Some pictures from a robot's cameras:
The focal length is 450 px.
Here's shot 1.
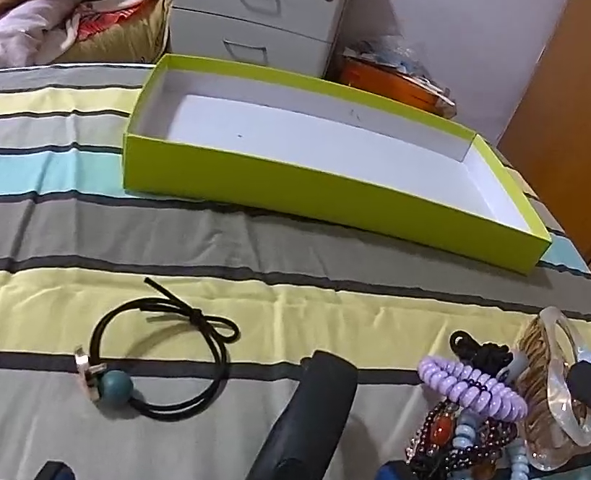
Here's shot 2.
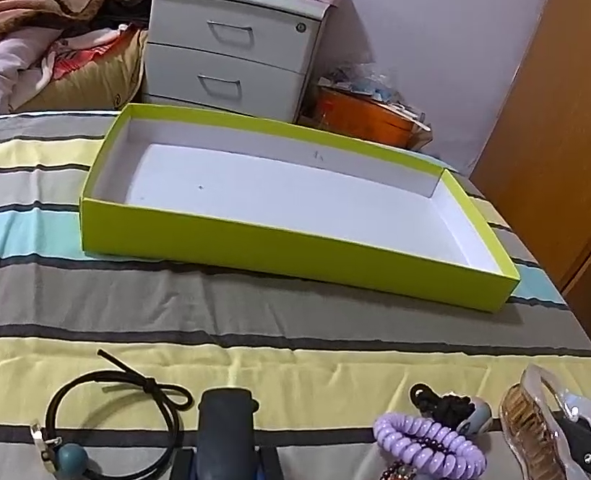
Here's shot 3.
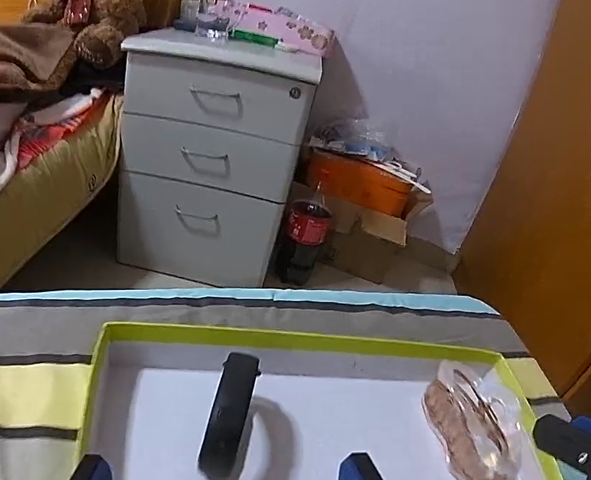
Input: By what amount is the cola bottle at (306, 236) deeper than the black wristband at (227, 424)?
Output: 94.3 cm
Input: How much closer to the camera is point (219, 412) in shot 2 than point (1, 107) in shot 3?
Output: 53.8 cm
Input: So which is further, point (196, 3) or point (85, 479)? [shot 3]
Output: Point (196, 3)
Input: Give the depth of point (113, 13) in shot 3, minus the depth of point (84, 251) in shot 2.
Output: 65.1 cm
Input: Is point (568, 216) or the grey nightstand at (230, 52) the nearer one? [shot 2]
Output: Point (568, 216)
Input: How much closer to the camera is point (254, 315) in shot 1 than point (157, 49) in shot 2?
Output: 78.9 cm
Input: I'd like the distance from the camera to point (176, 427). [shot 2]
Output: 15.8 cm
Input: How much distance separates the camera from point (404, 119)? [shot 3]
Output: 131.5 cm
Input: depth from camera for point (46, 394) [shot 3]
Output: 20.5 cm
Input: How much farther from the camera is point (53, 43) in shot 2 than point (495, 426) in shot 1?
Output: 64.6 cm
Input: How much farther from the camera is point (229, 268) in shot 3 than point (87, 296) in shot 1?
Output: 91.1 cm
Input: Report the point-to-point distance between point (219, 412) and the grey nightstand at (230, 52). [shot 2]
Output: 99.6 cm
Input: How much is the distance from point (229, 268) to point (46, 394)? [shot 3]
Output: 87.7 cm
